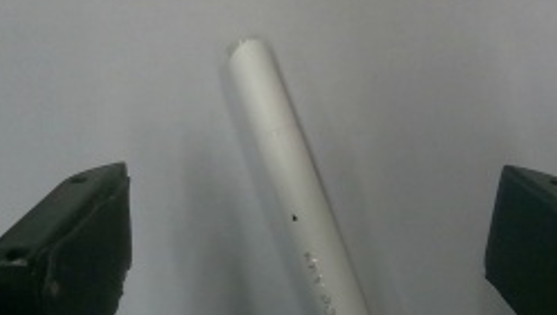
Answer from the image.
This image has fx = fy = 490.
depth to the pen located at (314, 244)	0.128 meters
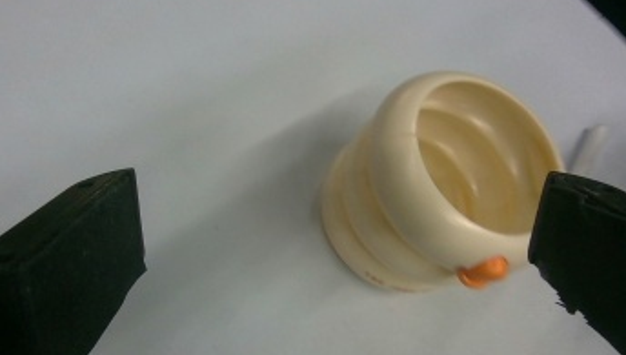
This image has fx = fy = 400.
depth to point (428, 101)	0.213 meters
